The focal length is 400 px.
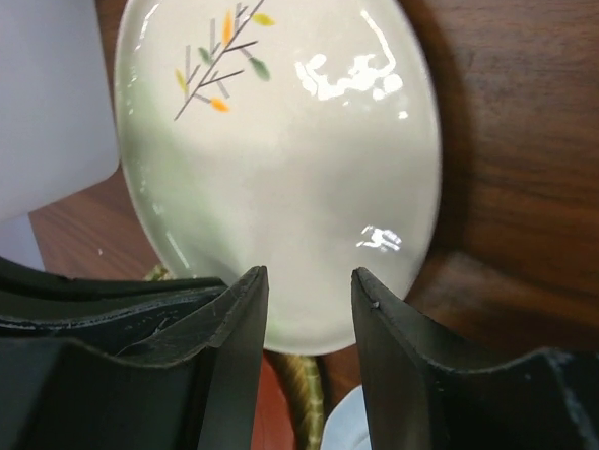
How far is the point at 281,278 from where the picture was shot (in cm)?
21.1

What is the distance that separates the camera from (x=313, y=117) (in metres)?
0.17

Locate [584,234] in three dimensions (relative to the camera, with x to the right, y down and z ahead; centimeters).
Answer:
(9.4, 0.3, 12.7)

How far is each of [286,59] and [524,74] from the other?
0.09m

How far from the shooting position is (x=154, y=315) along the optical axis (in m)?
0.20

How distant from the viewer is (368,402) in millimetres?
110

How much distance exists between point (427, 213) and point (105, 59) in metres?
0.26

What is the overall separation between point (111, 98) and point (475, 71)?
0.26m

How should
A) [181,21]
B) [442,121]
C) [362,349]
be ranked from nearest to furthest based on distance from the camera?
[362,349] < [442,121] < [181,21]

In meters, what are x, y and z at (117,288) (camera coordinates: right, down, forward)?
(-0.090, 0.032, 0.200)

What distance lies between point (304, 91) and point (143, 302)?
0.12m

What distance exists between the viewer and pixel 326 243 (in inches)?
7.33

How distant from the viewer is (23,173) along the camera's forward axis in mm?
250

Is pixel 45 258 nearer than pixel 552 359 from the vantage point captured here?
No

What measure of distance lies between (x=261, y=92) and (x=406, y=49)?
0.249 ft

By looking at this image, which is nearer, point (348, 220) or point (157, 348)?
point (157, 348)

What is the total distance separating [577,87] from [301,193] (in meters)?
0.11

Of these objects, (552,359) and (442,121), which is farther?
(442,121)

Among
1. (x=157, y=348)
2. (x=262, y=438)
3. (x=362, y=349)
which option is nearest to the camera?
(x=157, y=348)

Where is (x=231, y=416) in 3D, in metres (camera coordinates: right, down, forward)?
(-0.015, 0.042, 0.087)

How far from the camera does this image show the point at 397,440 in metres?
0.07

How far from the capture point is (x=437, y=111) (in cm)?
13.3

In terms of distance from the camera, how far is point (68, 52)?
0.26 meters
